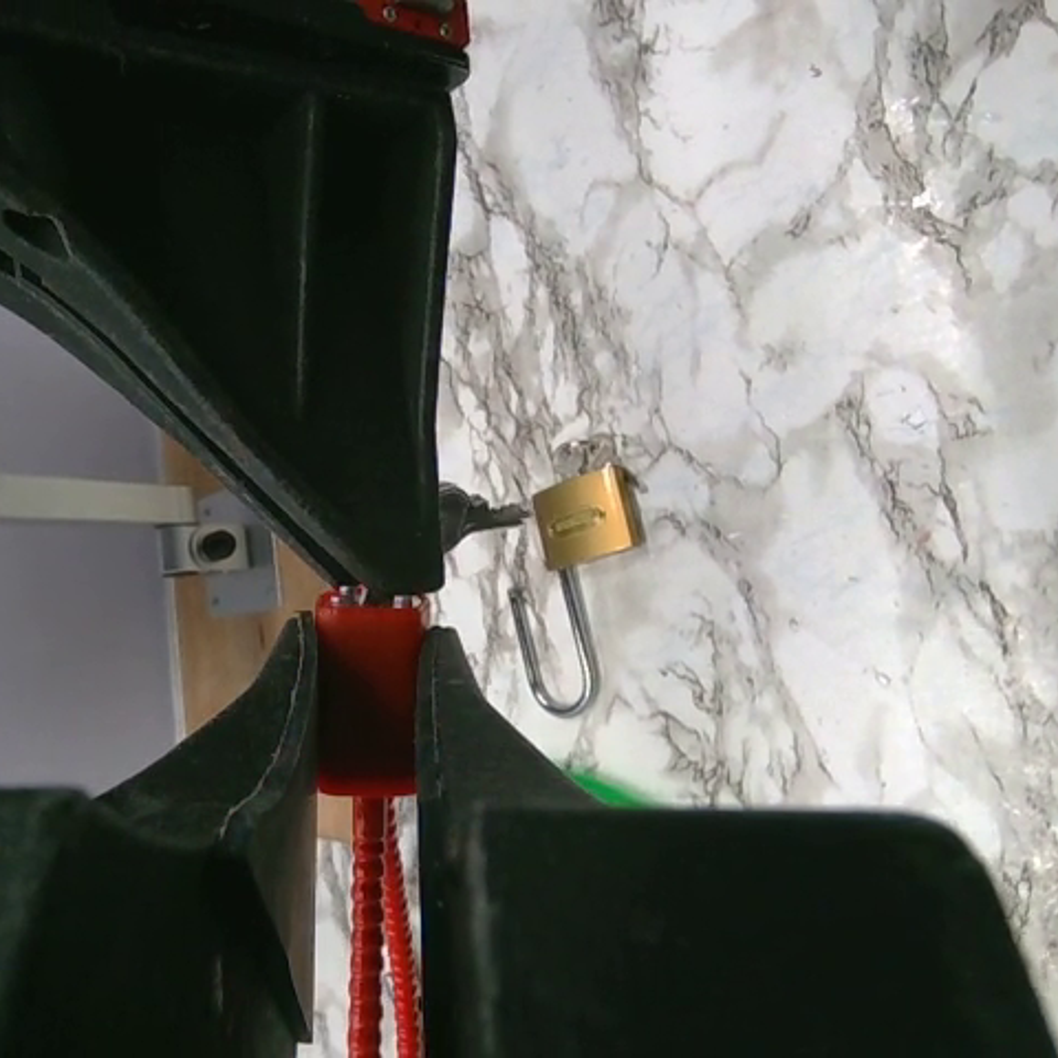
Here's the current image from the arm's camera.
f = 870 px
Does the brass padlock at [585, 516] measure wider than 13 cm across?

no

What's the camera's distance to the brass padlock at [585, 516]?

The camera sees the brass padlock at [585, 516] at a depth of 0.465 m.

